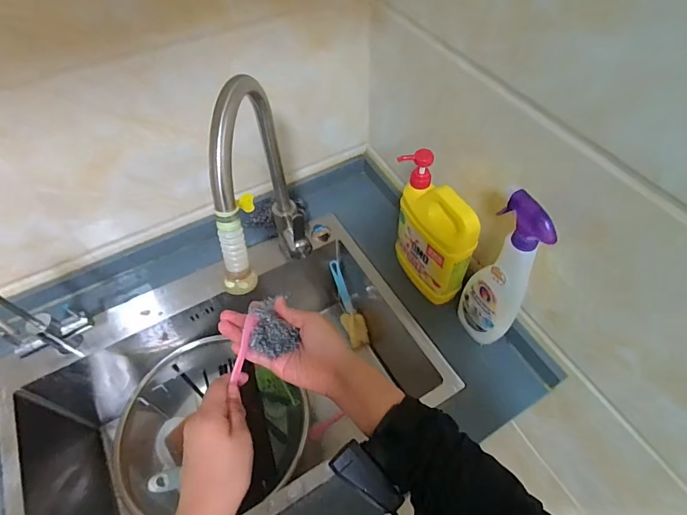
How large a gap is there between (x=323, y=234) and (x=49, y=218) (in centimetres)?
46.8

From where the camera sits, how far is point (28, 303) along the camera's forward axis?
2.319 feet

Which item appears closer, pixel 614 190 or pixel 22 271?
pixel 614 190

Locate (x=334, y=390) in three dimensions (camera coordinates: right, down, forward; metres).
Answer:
(-0.008, 0.131, 0.393)

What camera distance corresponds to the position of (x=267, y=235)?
2.732 ft

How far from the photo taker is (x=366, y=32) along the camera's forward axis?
0.707m

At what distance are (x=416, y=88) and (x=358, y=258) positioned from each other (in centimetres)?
33.0

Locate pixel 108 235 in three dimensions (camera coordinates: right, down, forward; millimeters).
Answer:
(-426, -39, 744)

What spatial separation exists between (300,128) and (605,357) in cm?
64.5

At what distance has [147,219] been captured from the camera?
2.503 ft

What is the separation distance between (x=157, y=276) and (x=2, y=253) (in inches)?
9.28

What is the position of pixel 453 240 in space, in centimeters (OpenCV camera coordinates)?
(16.5, -2.5, 58.3)

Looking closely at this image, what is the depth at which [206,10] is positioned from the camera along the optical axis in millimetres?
595

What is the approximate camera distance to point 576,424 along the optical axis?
0.629 m

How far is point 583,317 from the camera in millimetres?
529

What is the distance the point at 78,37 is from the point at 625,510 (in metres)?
1.059

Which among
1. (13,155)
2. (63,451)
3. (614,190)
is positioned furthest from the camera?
(63,451)

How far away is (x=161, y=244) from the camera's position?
801 millimetres

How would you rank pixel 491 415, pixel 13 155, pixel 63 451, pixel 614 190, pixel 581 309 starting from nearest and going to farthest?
pixel 614 190
pixel 581 309
pixel 13 155
pixel 491 415
pixel 63 451

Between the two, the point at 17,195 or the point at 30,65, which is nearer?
the point at 30,65

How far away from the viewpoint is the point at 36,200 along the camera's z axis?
0.645 meters

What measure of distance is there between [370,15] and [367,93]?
0.485ft

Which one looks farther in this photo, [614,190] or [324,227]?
[324,227]
